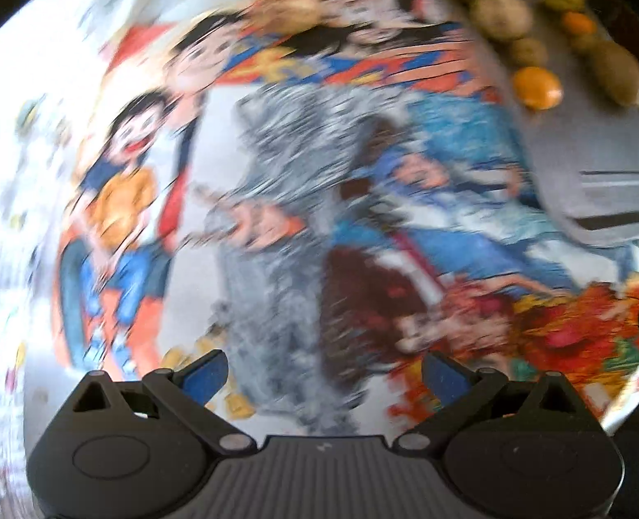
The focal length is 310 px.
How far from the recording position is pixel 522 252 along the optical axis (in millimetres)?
161

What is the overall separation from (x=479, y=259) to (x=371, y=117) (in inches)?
4.45

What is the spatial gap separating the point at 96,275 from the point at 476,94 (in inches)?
12.90

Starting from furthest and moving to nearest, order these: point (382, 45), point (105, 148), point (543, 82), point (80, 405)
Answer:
point (105, 148)
point (382, 45)
point (543, 82)
point (80, 405)

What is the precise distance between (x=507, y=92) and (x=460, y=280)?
13.9 centimetres

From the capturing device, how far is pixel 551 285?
0.15 meters

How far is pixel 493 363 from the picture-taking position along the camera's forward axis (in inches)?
6.11

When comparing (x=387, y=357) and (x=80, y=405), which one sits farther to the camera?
(x=387, y=357)

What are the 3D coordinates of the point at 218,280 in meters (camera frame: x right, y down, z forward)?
(-0.064, 0.013, 0.185)

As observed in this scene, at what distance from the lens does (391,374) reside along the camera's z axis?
0.512 ft

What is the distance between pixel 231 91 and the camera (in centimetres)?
19.9

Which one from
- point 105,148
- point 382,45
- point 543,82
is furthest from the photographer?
point 105,148

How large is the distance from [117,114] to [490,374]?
1.143 ft

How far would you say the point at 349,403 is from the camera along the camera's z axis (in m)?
0.16

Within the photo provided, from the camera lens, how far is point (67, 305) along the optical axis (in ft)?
0.67

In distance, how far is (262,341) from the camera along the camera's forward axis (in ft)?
0.56

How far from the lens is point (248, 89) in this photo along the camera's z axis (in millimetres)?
198

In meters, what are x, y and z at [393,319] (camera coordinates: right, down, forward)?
(0.041, 0.033, 0.162)

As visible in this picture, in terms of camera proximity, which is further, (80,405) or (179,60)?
(179,60)

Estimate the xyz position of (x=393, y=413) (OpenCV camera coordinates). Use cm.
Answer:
(4.1, 8.6, 15.2)

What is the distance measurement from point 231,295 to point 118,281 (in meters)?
0.10

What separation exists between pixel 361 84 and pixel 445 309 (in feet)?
0.53

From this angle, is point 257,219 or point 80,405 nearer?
point 80,405
